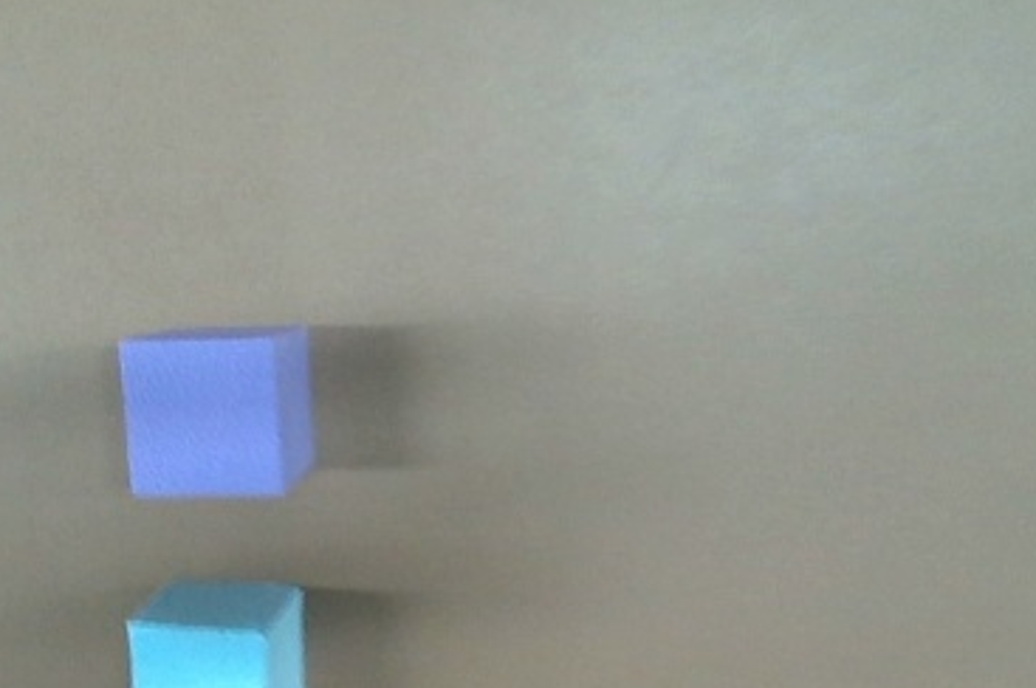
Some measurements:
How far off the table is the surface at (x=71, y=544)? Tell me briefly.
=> It's 0.0 inches up.
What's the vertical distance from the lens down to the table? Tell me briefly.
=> It's 17.9 inches up.
